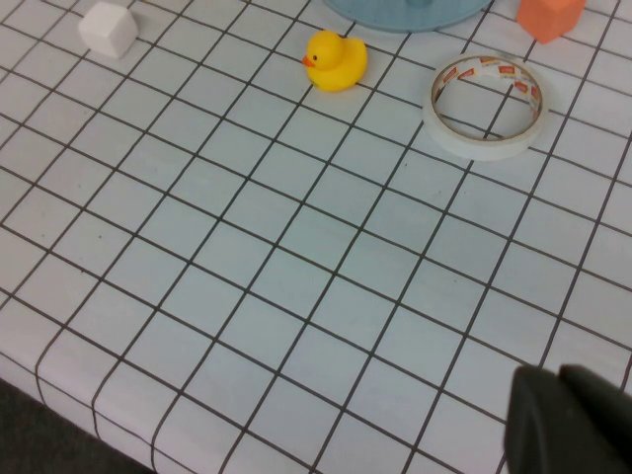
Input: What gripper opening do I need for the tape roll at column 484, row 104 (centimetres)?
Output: 9 centimetres
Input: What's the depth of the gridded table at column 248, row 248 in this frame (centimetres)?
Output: 43 centimetres.
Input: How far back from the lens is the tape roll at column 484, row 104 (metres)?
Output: The depth is 0.48 metres.
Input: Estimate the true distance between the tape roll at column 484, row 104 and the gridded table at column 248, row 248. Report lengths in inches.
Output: Somewhere around 9 inches.
